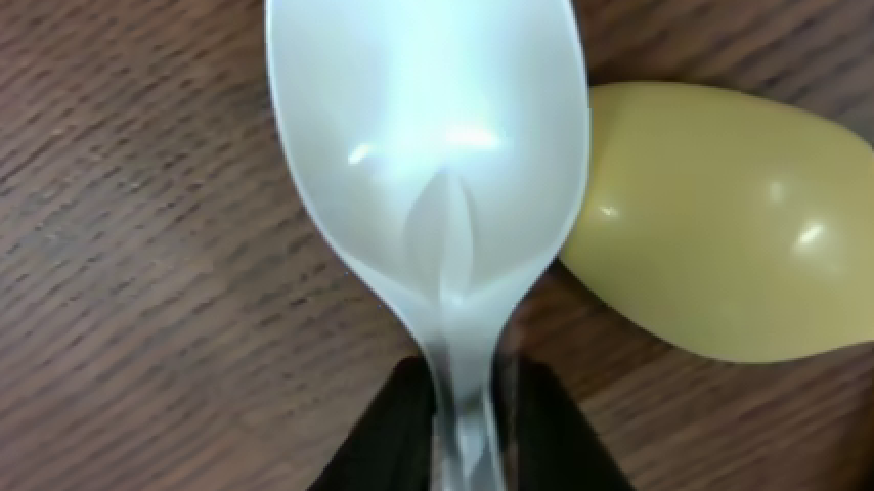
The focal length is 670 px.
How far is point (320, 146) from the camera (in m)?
0.084
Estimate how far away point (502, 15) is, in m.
0.079
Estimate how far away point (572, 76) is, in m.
0.080
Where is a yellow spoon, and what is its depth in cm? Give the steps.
Position in the image: (750, 242)
Endpoints: (782, 358), (827, 121)
Apparent span = sqrt((827 - 782)^2 + (358 - 121)^2) = 241 px
Real span: about 3.2 cm
Depth = focal length * real span / apparent span = 670 * 3.2 / 241 = 8.9 cm
